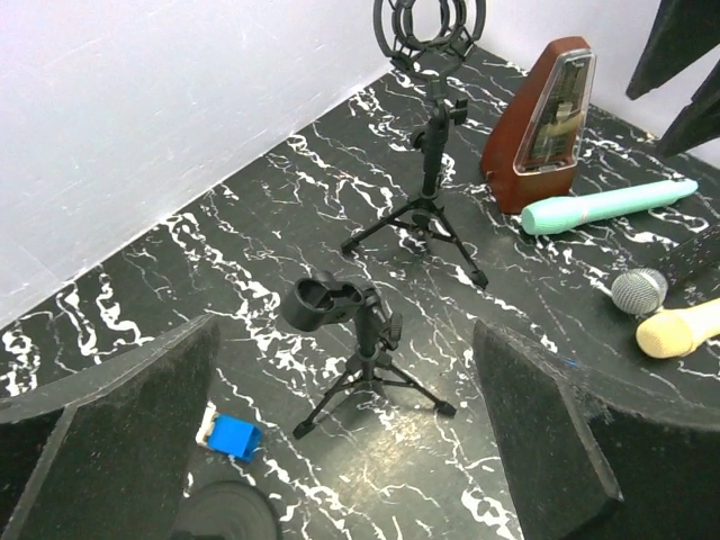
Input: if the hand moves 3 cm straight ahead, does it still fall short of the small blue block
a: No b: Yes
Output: b
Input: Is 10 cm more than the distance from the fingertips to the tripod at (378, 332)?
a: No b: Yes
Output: a
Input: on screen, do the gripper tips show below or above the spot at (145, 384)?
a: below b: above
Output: b
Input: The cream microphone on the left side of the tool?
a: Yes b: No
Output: b
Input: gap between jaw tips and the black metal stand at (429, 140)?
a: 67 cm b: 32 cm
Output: b
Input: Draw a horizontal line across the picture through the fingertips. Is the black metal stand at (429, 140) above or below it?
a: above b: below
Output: a
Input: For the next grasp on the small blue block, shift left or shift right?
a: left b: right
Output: a
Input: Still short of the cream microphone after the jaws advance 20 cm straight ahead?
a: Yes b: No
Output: b
